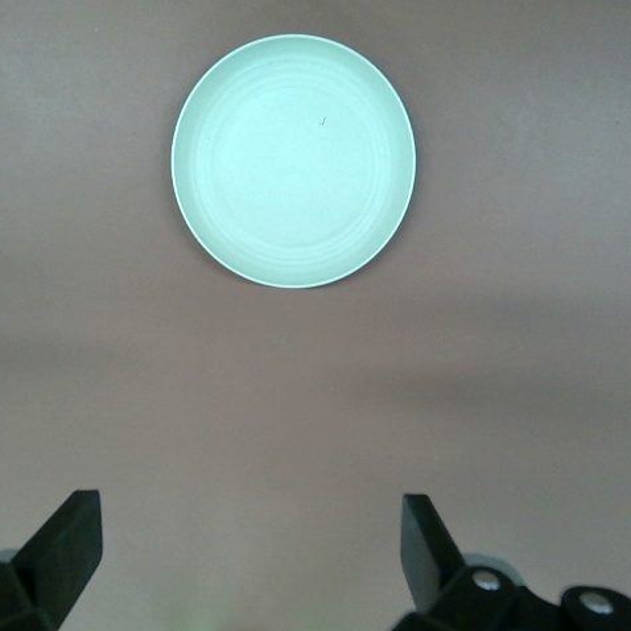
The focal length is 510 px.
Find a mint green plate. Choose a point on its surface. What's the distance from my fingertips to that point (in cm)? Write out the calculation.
Where the fingertips would meet: at (256, 504), depth ~ 16.4 cm
Mint green plate: at (293, 145), depth ~ 48.6 cm
Ahead = object depth - fingertip depth = 48.6 - 16.4 = 32.2 cm
Right of the fingertips ~ 1.4 cm
Down from the fingertips ~ -22.4 cm
Distance = sqrt(ahead**2 + right**2 + down**2) = sqrt(32.2**2 + 1.4**2 + (-22.4)**2) = 39.2 cm
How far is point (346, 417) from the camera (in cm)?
55.8
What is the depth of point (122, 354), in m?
0.55
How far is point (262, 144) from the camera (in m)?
0.49
